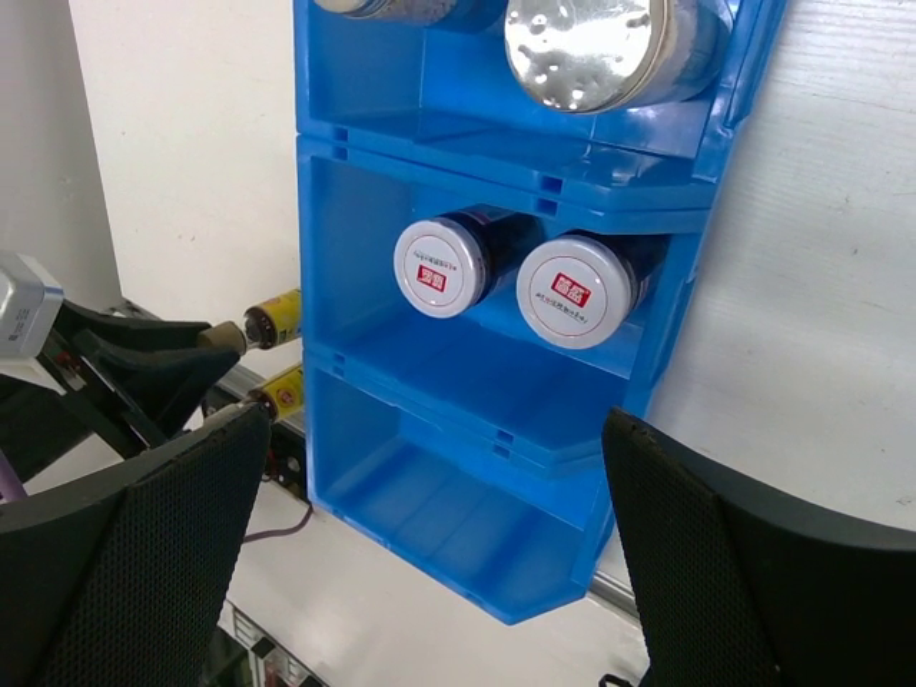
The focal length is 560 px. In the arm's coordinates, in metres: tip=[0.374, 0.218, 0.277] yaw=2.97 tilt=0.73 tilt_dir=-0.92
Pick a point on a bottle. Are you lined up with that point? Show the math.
Bottle: pixel (452, 256)
Where the gripper would land if lowered straight down: (680, 239)
Gap right in the image ≈ -0.104 m
Gap up in the image ≈ -0.006 m
Image right, in the arm's axes = (cos(yaw), sin(yaw)) = (cos(2.97), sin(2.97)) = (-0.985, 0.171)
Image up, in the arm's axes = (-sin(yaw), cos(yaw)) = (-0.171, -0.985)
Move = gap right × image right + gap up × image up = -0.104 × (-0.985, 0.171) + (-0.006) × (-0.171, -0.985) = (0.103, -0.012) m
New position = tip + move = (0.374, 0.218) + (0.103, -0.012) = (0.477, 0.206) m
Length of the move = √(0.103² + (-0.012)²) = 0.104 m
Lined up (within 0.02 m)? 0.104 ≥ 0.02, so no
